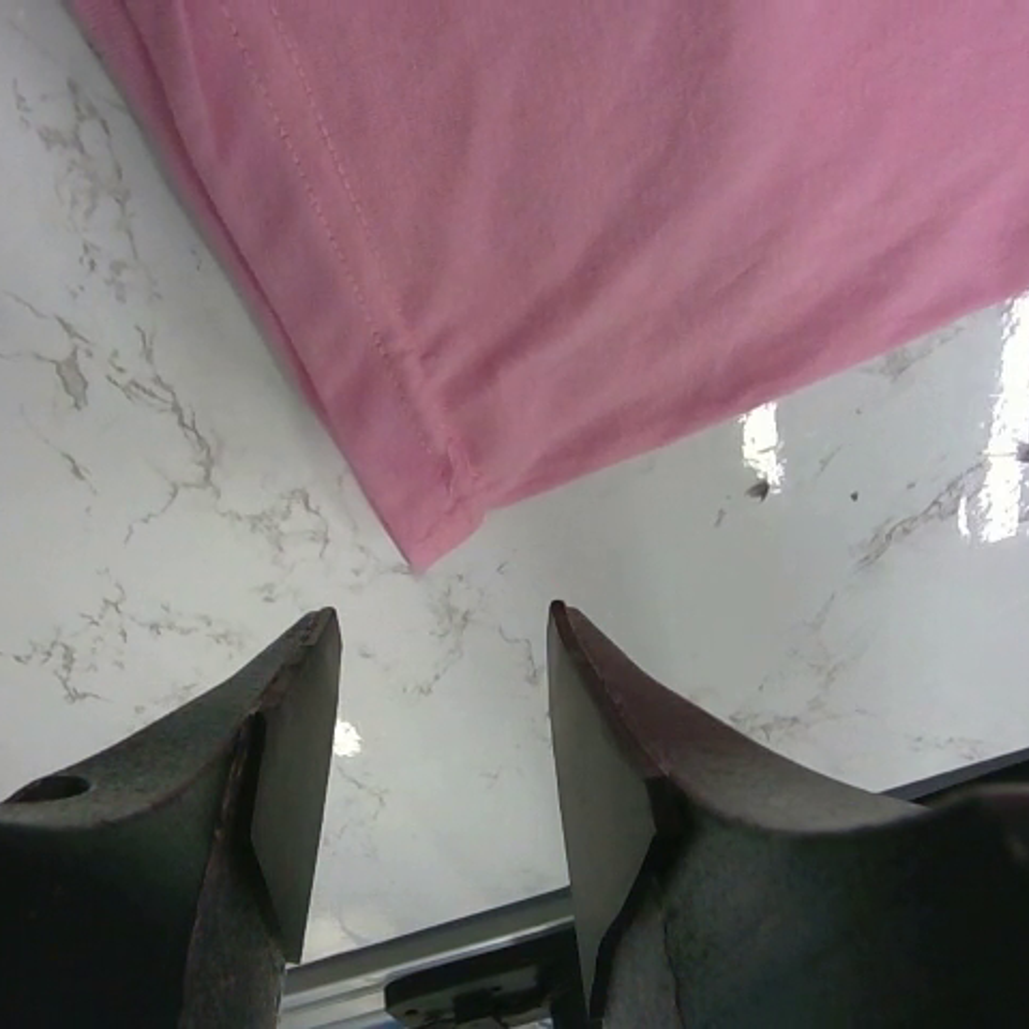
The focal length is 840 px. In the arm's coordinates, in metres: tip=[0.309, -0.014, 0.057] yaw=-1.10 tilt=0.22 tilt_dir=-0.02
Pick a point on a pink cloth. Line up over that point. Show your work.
Pink cloth: at (537, 236)
Where the gripper would land: (417, 476)
Offset right in the picture ~ 0.024 m
Offset up in the picture ~ 0.051 m
Picture right, in the arm's axes = (cos(yaw), sin(yaw)) = (cos(-1.10), sin(-1.10)) = (0.454, -0.891)
Picture up, in the arm's axes = (-sin(yaw), cos(yaw)) = (0.891, 0.454)
Move = offset right * picture right + offset up * picture up = 0.024 * (0.454, -0.891) + 0.051 * (0.891, 0.454) = (0.056, 0.002) m
Target = tip + move = (0.309, -0.014) + (0.056, 0.002) = (0.365, -0.012) m
Distance to move = sqrt(0.056**2 + 0.002**2) = 0.056 m
Lined up before moving (within 0.02 m)? 0.056 >= 0.02, so no
